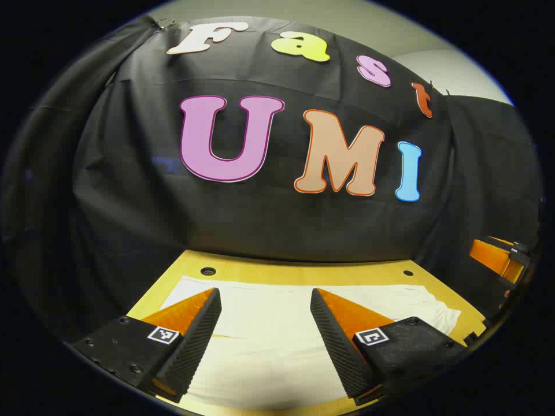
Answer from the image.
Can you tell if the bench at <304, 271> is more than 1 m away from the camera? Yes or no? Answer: No.
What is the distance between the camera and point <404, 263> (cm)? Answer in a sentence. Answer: In camera coordinates, point <404, 263> has a depth of 64.3 cm.
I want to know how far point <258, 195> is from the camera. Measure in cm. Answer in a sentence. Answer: Looking through the camera, point <258, 195> is about 54.0 cm away.
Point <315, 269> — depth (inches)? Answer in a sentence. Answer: The distance between the lens and point <315, 269> is 23.3 in.
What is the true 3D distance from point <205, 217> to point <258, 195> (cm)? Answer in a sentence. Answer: The 3D distance between point <205, 217> and point <258, 195> comes to 19.1 cm.
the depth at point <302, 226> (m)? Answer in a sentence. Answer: The depth of point <302, 226> is 0.580 m.
